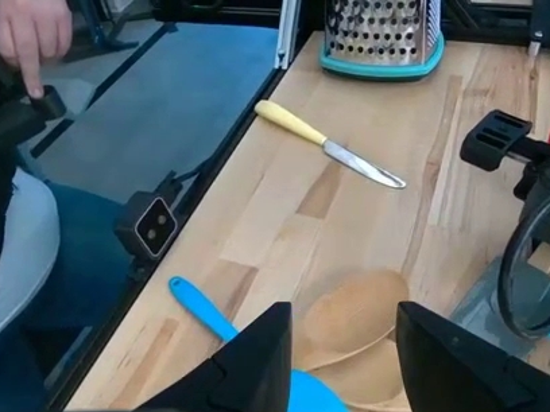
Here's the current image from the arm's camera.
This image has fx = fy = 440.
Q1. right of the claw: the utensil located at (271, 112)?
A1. No

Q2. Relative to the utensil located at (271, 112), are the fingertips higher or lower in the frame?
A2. Lower

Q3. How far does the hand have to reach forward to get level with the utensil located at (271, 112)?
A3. 442 mm

